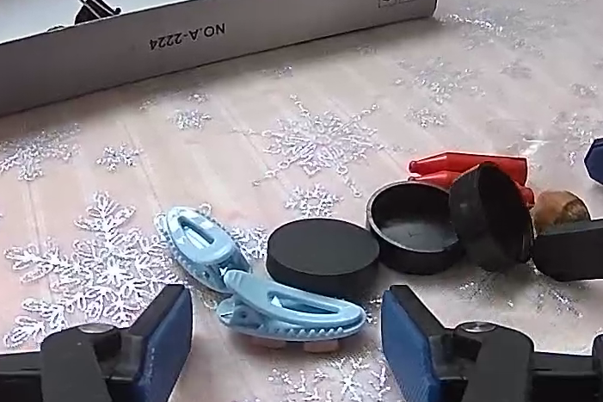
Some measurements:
From this photo, how wide is the black round lid at (316,256)? -> 1.3 inches
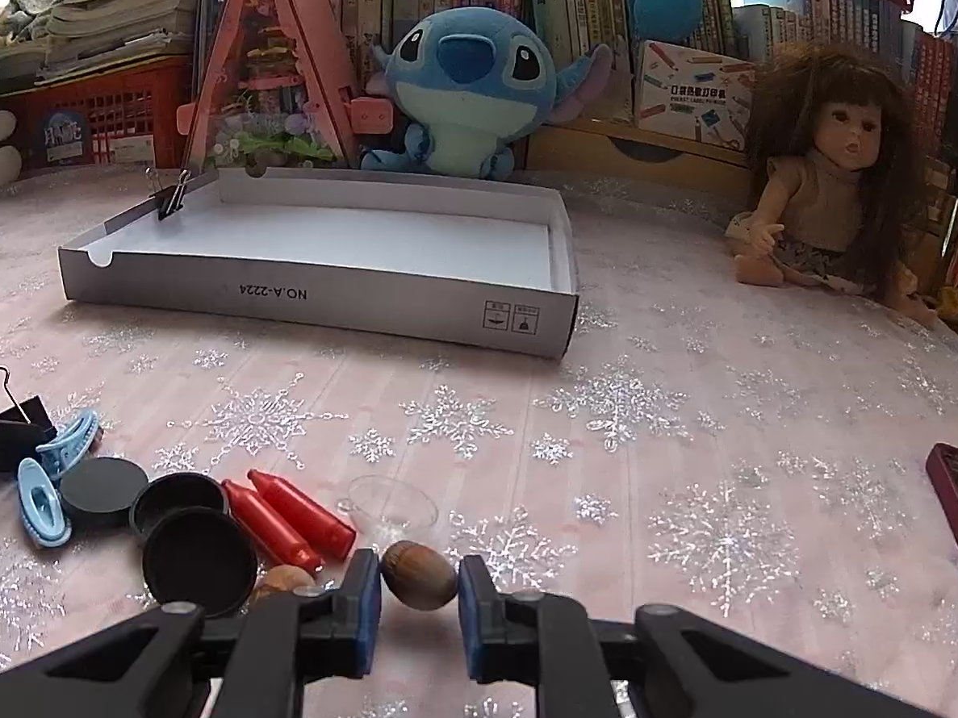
From this photo, how wide is the brown wooden ball at (417,576)? -> 0.8 inches
